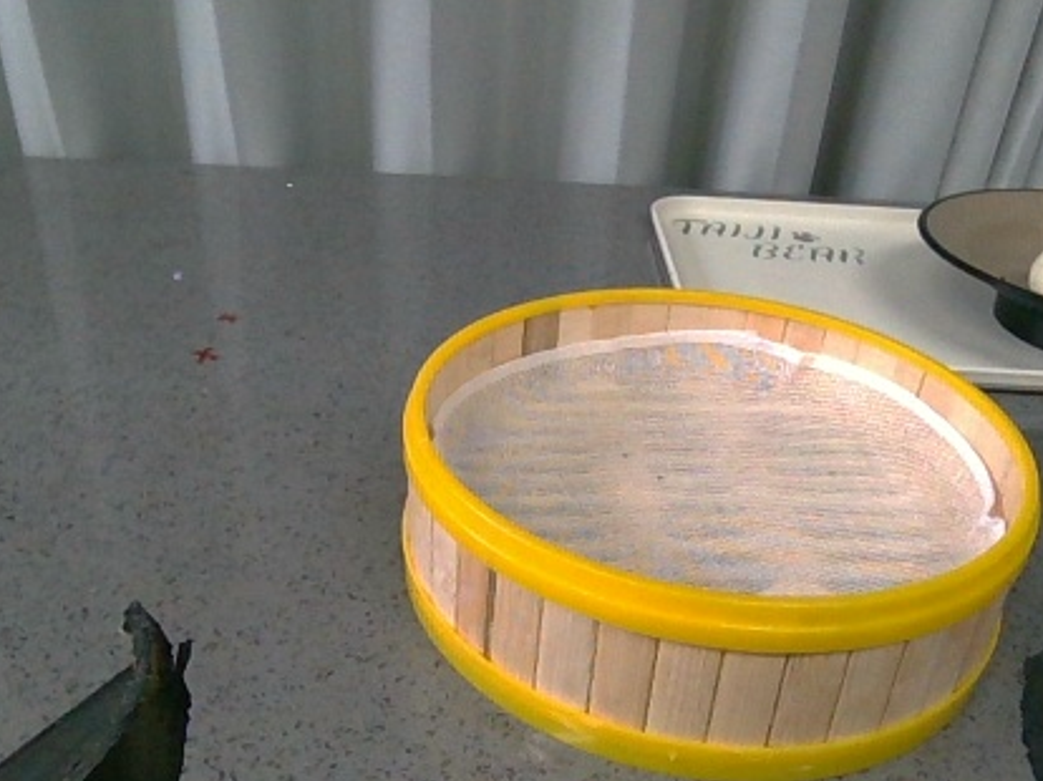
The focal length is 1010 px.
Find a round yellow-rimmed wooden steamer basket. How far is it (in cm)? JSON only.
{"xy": [666, 676], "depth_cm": 28.2}
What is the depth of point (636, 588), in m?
0.273
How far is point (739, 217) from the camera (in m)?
0.753
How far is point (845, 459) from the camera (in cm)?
40.5
